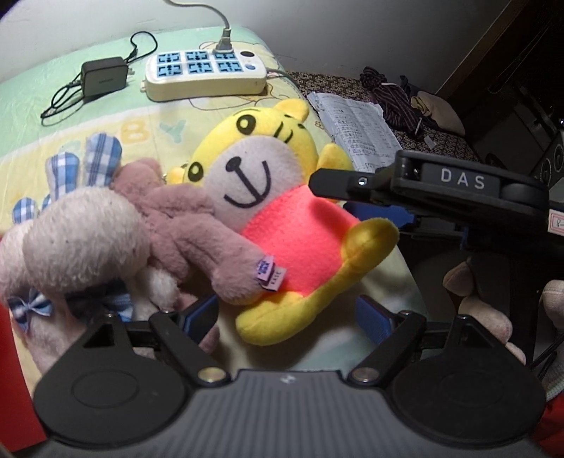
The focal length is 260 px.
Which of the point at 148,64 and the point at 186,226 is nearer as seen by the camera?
the point at 186,226

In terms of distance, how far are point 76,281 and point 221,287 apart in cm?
8.4

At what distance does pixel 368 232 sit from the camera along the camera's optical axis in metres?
0.165

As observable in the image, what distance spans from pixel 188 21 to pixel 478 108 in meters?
1.419

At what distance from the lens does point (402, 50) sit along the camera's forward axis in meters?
0.658

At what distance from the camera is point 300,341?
0.205 meters

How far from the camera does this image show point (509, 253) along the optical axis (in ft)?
0.365

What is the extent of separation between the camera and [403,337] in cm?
7.8

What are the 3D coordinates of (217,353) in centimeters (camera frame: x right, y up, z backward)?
(-5.6, -9.2, -18.0)

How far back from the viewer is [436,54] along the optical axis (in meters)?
0.703

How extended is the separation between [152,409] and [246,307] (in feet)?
0.382

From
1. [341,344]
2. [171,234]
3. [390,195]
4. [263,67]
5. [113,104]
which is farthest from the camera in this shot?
[263,67]

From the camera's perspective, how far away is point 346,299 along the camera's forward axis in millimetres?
235

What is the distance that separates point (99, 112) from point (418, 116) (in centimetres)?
75.5

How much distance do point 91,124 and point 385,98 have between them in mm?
729

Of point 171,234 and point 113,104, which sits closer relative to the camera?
point 171,234

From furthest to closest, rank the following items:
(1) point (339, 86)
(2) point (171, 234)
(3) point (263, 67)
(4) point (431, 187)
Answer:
(1) point (339, 86) > (3) point (263, 67) > (2) point (171, 234) > (4) point (431, 187)

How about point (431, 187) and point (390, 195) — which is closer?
point (431, 187)

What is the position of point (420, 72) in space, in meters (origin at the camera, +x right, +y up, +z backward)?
(0.500, 0.625, -0.782)

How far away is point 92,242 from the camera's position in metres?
0.096

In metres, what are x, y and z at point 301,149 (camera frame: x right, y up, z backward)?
(0.008, 0.059, -0.179)

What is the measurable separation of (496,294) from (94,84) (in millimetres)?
448

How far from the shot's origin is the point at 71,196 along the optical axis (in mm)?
99
